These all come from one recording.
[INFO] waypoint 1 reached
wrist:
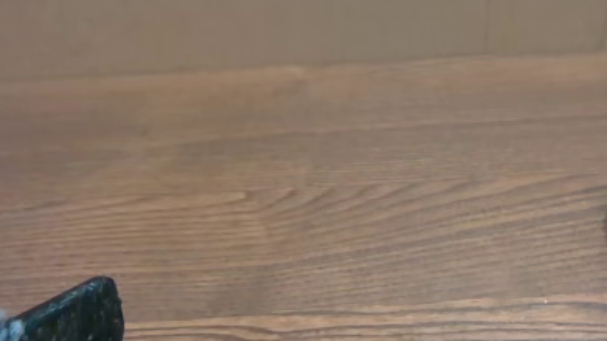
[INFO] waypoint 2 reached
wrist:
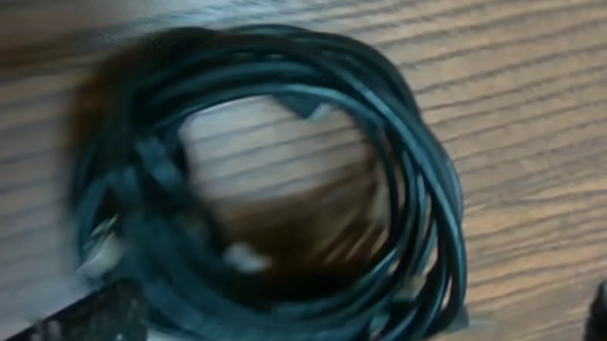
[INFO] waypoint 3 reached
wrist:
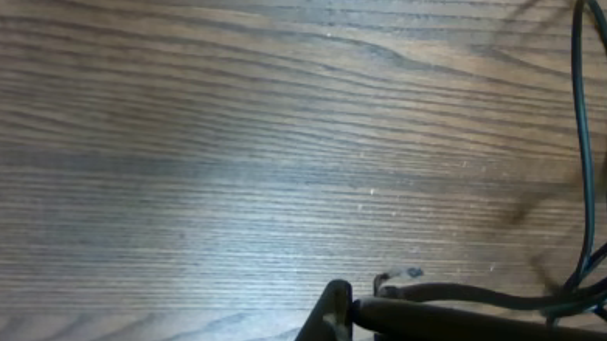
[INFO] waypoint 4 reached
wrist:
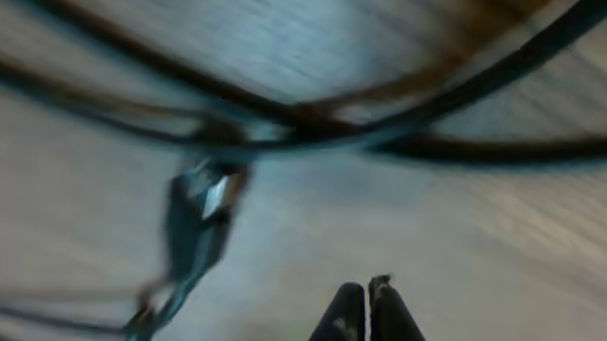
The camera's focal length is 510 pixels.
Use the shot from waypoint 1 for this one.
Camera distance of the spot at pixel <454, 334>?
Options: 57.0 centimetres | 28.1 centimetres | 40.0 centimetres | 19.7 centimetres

28.1 centimetres

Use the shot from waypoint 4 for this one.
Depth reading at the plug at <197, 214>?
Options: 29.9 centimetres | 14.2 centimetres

14.2 centimetres

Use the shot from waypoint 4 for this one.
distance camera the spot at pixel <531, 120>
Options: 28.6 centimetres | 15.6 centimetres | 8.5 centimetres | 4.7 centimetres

8.5 centimetres

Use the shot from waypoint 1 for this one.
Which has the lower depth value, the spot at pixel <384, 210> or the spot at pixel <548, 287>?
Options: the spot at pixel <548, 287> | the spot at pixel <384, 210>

the spot at pixel <548, 287>

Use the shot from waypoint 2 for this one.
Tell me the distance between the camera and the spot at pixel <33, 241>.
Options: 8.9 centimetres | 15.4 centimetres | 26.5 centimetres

15.4 centimetres

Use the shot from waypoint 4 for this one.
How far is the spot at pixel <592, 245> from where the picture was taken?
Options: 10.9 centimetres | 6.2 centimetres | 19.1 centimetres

10.9 centimetres

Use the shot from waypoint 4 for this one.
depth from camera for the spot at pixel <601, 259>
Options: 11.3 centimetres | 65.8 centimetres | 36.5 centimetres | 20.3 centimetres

11.3 centimetres

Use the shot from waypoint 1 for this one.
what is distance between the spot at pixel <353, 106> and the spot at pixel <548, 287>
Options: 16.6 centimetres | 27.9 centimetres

27.9 centimetres

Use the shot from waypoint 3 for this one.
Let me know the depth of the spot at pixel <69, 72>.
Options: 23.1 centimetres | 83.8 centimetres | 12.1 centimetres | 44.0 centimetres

23.1 centimetres

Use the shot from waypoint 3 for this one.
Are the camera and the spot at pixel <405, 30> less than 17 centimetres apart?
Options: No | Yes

No

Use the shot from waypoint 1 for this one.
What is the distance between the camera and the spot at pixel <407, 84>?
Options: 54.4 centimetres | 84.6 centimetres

54.4 centimetres

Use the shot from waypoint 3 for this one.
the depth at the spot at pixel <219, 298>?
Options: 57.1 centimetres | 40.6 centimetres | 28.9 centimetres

28.9 centimetres

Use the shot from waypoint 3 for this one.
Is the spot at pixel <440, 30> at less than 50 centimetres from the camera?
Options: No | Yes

Yes

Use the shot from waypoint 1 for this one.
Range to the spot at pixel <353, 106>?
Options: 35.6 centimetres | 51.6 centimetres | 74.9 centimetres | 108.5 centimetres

51.6 centimetres

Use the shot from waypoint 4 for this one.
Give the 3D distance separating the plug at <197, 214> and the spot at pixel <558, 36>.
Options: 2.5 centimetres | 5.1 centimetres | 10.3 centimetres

10.3 centimetres

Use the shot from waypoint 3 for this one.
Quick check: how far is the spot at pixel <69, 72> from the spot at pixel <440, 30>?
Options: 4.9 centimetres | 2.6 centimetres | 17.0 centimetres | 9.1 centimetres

17.0 centimetres

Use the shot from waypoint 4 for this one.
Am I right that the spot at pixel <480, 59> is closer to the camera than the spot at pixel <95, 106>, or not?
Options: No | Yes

Yes

